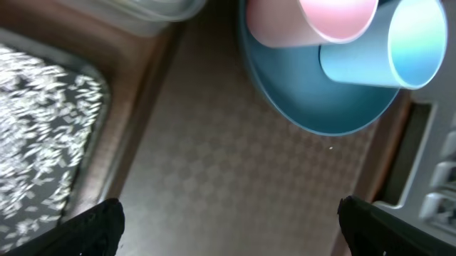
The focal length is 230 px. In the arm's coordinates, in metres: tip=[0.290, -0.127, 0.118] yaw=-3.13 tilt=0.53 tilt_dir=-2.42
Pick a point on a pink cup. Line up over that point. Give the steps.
Pink cup: pixel (288, 23)
Where the gripper would land: (173, 149)
Error right in the picture ≈ 0.071 m
Error up in the picture ≈ 0.099 m
Picture right, in the arm's axes = (cos(yaw), sin(yaw)) = (cos(-3.13), sin(-3.13)) = (-1.000, -0.012)
Picture up, in the arm's axes = (-sin(yaw), cos(yaw)) = (0.012, -1.000)
Move = error right · picture right + error up · picture up = 0.071 · (-1.000, -0.012) + 0.099 · (0.012, -1.000) = (-0.070, -0.100) m
Target = tip + move = (0.290, -0.127) + (-0.070, -0.100) = (0.220, -0.227) m
Length of the move = √((-0.070)² + (-0.100)²) = 0.122 m
Lined up to begin with (within 0.02 m)? 0.122 ≥ 0.02, so no
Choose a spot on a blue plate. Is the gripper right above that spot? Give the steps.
Blue plate: pixel (333, 107)
Where the gripper would land: (173, 149)
Error right in the picture ≈ 0.168 m
Error up in the picture ≈ 0.038 m
Picture right, in the arm's axes = (cos(yaw), sin(yaw)) = (cos(-3.13), sin(-3.13)) = (-1.000, -0.012)
Picture up, in the arm's axes = (-sin(yaw), cos(yaw)) = (0.012, -1.000)
Move = error right · picture right + error up · picture up = 0.168 · (-1.000, -0.012) + 0.038 · (0.012, -1.000) = (-0.168, -0.040) m
Target = tip + move = (0.290, -0.127) + (-0.168, -0.040) = (0.122, -0.167) m
Length of the move = √((-0.168)² + (-0.040)²) = 0.173 m
Lined up (within 0.02 m)? 0.173 ≥ 0.02, so no
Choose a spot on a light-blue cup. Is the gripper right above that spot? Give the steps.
Light-blue cup: pixel (401, 64)
Where the gripper would land: (173, 149)
Error right in the picture ≈ 0.203 m
Error up in the picture ≈ 0.081 m
Picture right, in the arm's axes = (cos(yaw), sin(yaw)) = (cos(-3.13), sin(-3.13)) = (-1.000, -0.012)
Picture up, in the arm's axes = (-sin(yaw), cos(yaw)) = (0.012, -1.000)
Move = error right · picture right + error up · picture up = 0.203 · (-1.000, -0.012) + 0.081 · (0.012, -1.000) = (-0.202, -0.083) m
Target = tip + move = (0.290, -0.127) + (-0.202, -0.083) = (0.088, -0.210) m
Length of the move = √((-0.202)² + (-0.083)²) = 0.218 m
Lined up (within 0.02 m)? 0.218 ≥ 0.02, so no
